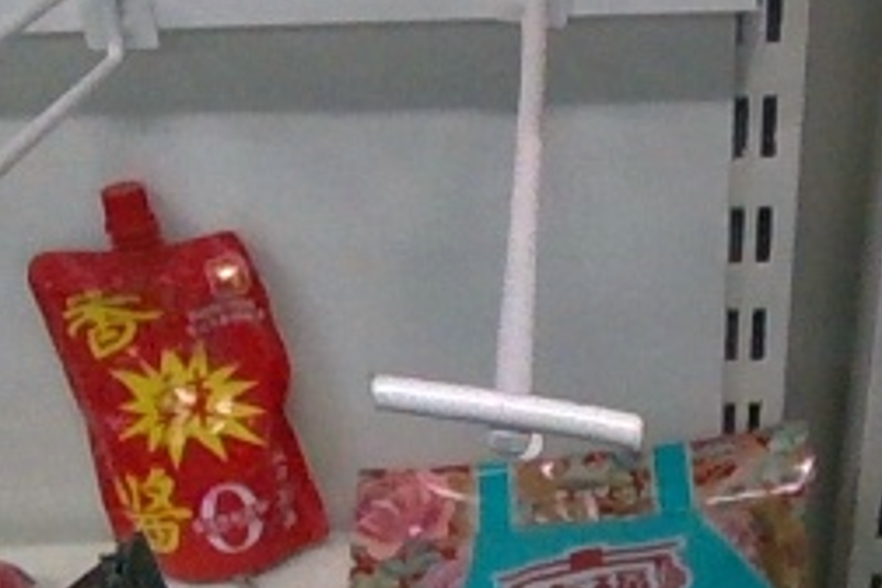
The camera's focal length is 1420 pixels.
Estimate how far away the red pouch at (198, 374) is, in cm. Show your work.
Real size ≈ 8.6 cm
Edges: (84, 413), (283, 346)
Size in the image = sqrt((283 - 84)^2 + (413 - 346)^2) = 210 px
Depth = focal length * real size / size in the image = 1420 * 8.6 / 210 = 58.2 cm
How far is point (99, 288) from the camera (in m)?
0.558
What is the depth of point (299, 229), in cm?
56.2
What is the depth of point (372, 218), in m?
0.562
